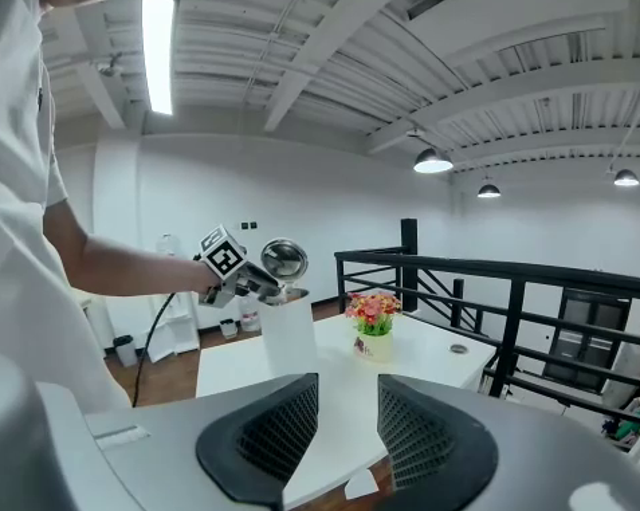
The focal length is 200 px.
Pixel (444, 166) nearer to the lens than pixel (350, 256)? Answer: no
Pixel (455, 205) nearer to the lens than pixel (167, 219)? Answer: no
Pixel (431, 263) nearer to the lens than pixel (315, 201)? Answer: yes
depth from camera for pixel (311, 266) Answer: 10.9 feet
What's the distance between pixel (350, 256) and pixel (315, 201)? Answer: 6.0 feet
